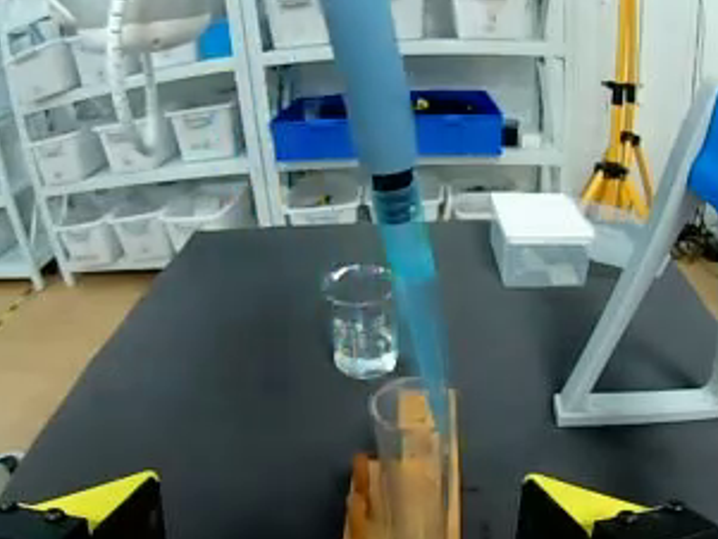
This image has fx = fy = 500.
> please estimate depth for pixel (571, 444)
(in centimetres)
34.6 centimetres.
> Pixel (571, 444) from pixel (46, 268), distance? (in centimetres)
They're about 296.8 centimetres apart.
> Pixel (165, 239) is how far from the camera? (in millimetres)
Estimated at 2090 millimetres.
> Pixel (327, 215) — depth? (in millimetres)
Maybe 1998 millimetres.
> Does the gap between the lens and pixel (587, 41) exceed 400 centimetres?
Nope.
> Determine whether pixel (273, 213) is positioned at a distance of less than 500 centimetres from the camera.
Yep.
